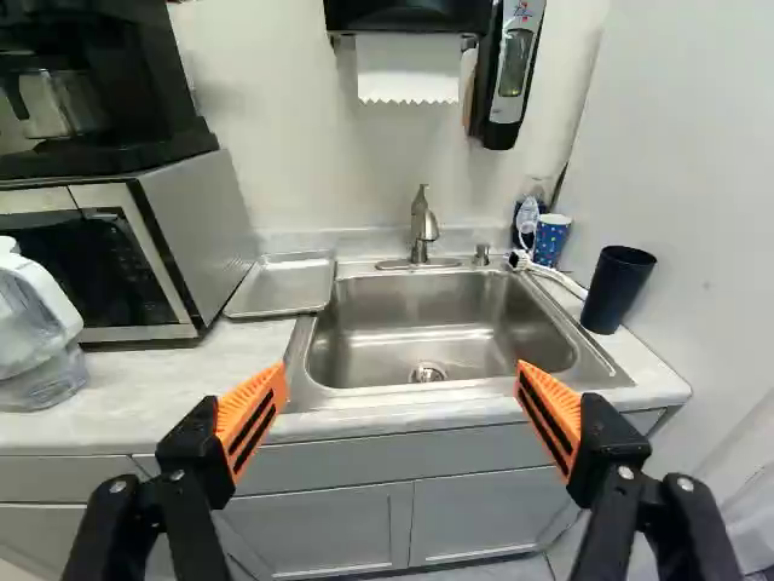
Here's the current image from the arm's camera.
The blue dotted cup seen at <550, 240> or the soap dispenser, which one's closer?
the soap dispenser
In this image, is the blue dotted cup seen at <550, 240> narrower than 14 cm?
yes
How long does the dark blue cup seen at <617, 288> measure from end to end?
18.1 cm
Now determine: the steel sink or the dark blue cup seen at <617, 288>, which is farther from the camera?
the steel sink
What's the physical length of the blue dotted cup seen at <550, 240>?
13.9 cm
